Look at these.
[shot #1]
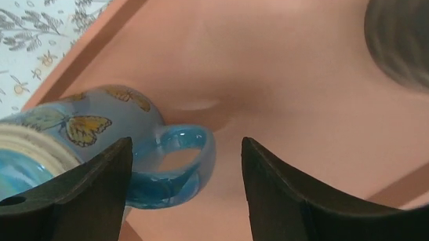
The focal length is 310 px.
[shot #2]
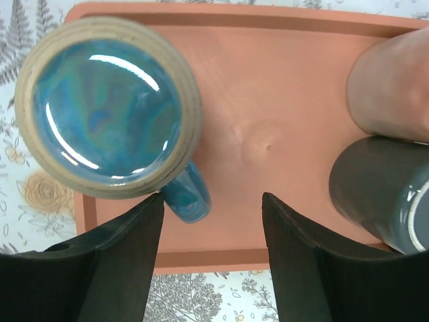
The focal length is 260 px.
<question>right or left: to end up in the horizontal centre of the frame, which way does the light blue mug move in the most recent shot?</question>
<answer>right</answer>
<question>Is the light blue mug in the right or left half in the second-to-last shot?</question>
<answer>left</answer>
